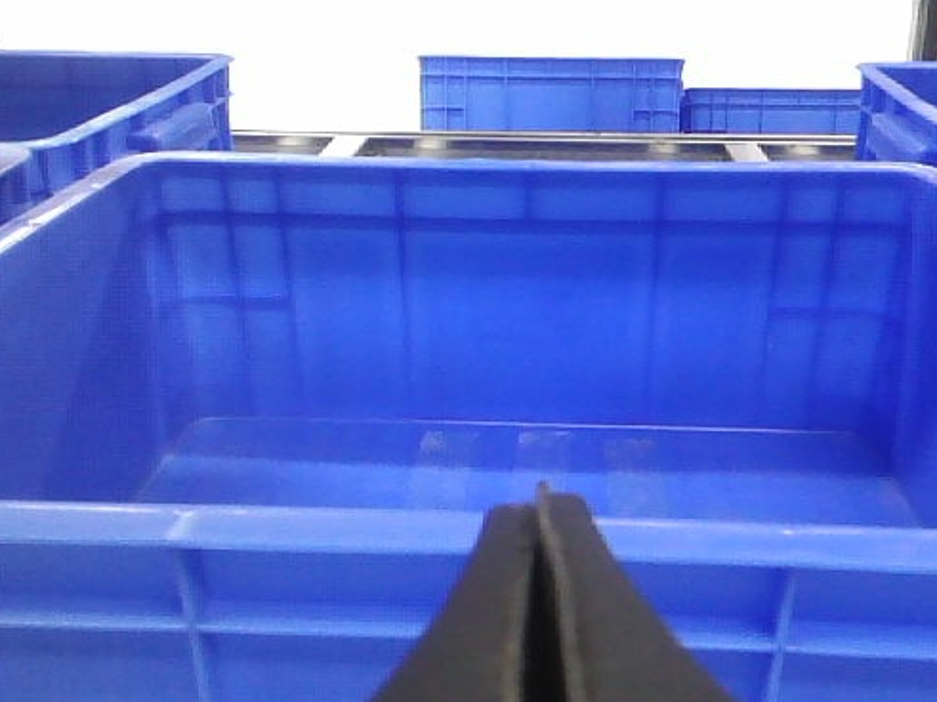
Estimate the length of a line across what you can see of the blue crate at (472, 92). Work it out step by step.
Actual span ~ 42.3 cm
Edge pixels: (422, 92), (679, 97)
Apparent span = sqrt((679 - 422)**2 + (97 - 92)**2) = 257 px
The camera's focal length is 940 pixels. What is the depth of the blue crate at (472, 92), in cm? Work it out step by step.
Distance from the camera = focal length * actual span / apparent span = 940 * 42.3 / 257 = 154.7 cm
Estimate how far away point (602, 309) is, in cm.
52.6
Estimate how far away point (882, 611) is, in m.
0.21
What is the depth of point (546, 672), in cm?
9.6
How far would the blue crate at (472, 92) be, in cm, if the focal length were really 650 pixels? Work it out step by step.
Distance from the camera = focal length * actual span / apparent span = 650 * 42.3 / 257 = 107.0 cm
